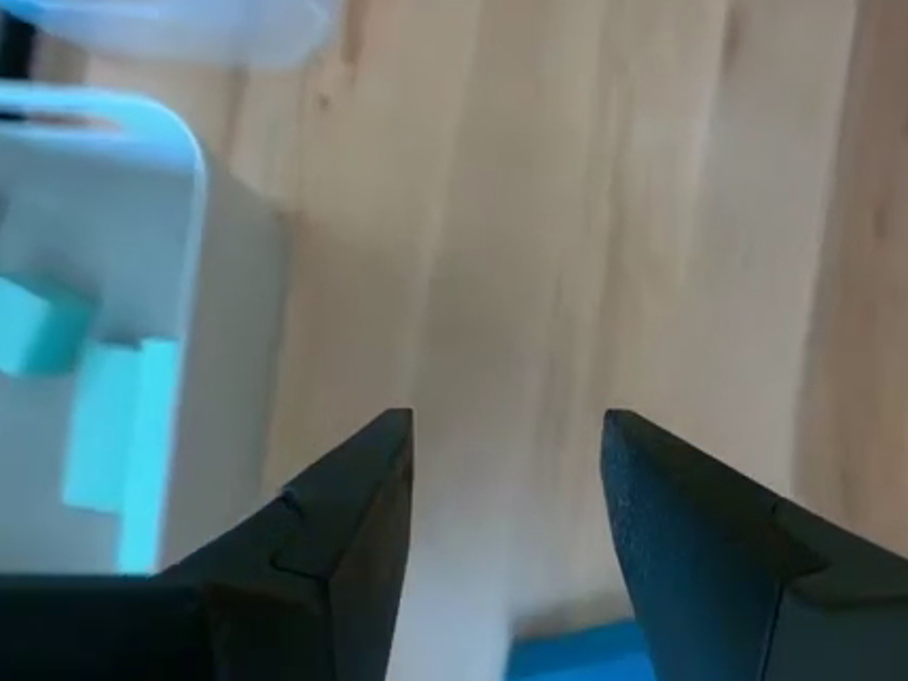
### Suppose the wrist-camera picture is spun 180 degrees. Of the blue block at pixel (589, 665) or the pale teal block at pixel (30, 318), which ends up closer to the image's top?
the blue block

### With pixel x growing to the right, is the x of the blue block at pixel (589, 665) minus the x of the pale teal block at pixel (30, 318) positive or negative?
positive

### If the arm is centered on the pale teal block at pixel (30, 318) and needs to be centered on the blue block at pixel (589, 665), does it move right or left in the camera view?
right

